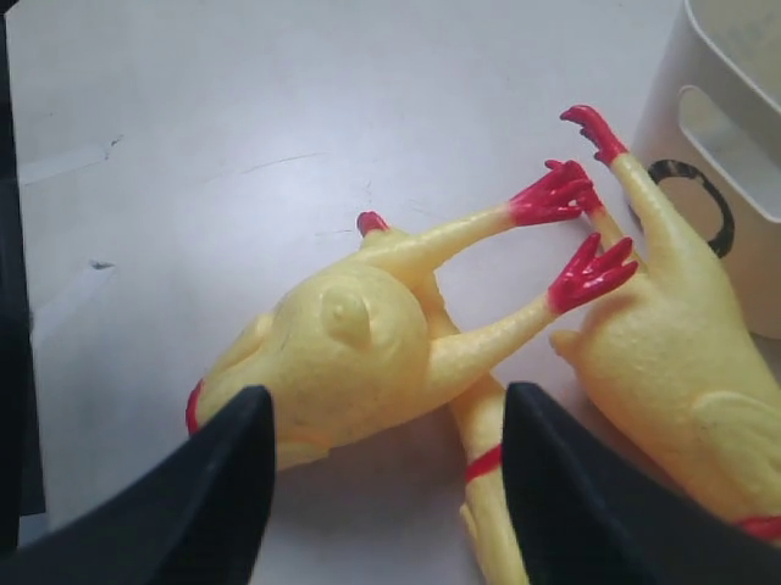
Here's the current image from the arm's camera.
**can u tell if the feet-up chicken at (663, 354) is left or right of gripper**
Right.

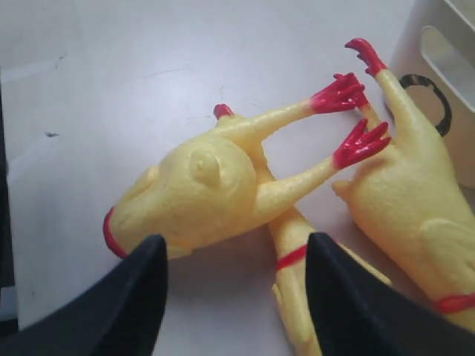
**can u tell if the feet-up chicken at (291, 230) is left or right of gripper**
Right.

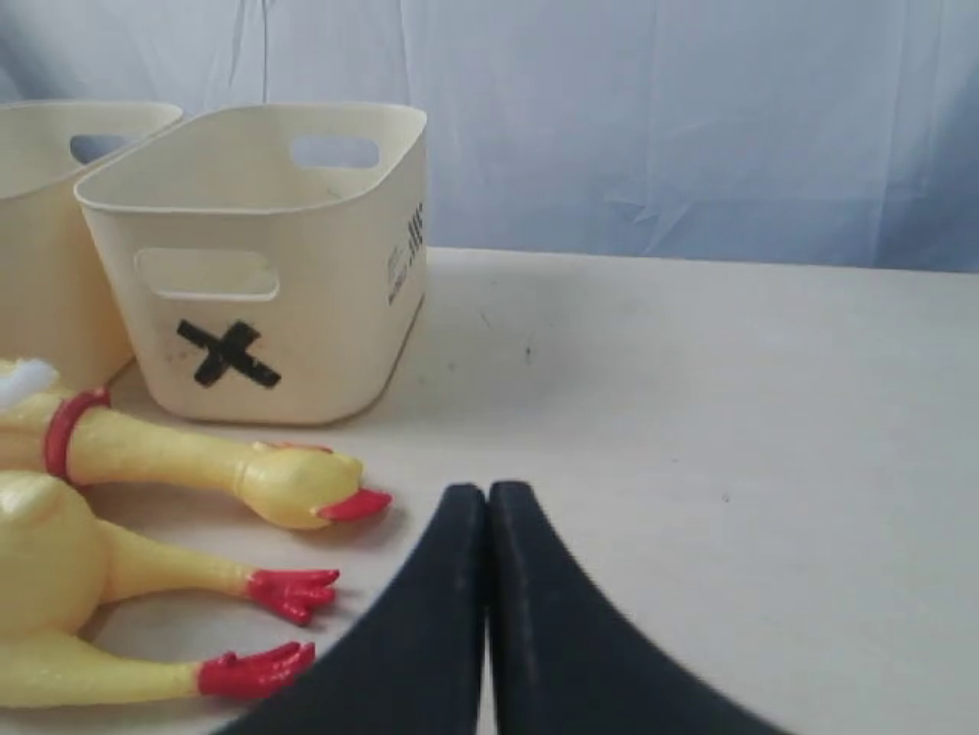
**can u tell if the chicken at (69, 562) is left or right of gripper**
Left.

